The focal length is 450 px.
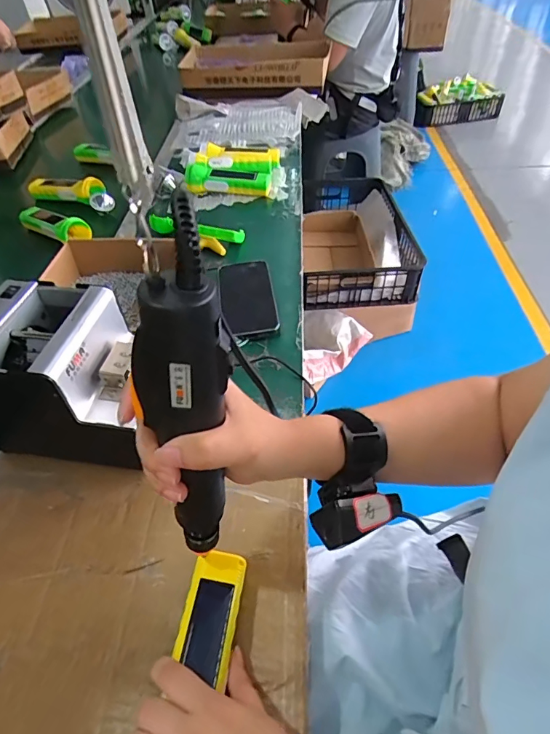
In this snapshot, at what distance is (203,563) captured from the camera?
0.366 metres

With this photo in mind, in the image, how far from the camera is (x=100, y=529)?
0.424 m

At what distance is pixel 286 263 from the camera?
72.1cm

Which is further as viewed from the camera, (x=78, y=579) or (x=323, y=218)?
(x=323, y=218)

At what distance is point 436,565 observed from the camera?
44.1 centimetres

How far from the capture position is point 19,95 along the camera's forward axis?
1.027 meters

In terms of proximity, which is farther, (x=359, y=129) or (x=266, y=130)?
(x=359, y=129)

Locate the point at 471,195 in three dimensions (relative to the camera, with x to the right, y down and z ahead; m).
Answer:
(1.009, -0.879, 2.286)

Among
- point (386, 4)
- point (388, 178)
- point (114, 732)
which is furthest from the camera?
point (388, 178)

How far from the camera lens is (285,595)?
1.242ft

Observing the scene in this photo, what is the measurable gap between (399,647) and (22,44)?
2329 millimetres

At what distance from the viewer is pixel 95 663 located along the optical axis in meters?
0.352

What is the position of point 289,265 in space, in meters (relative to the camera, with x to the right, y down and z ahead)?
(0.023, -0.163, 0.716)

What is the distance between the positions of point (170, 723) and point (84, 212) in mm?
835

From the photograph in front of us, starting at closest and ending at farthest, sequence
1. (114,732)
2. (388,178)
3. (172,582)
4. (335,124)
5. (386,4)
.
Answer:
(114,732), (172,582), (386,4), (335,124), (388,178)

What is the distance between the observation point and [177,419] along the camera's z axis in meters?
0.251

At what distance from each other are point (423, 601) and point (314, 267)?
1.261m

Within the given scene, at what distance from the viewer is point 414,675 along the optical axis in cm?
37.9

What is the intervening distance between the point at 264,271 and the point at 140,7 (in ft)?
7.033

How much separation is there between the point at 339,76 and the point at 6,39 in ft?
3.620

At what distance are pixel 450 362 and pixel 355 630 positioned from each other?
150.7cm

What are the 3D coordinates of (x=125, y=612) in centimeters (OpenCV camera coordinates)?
(-12.6, 20.7, 37.7)

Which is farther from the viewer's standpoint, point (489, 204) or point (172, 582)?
point (489, 204)
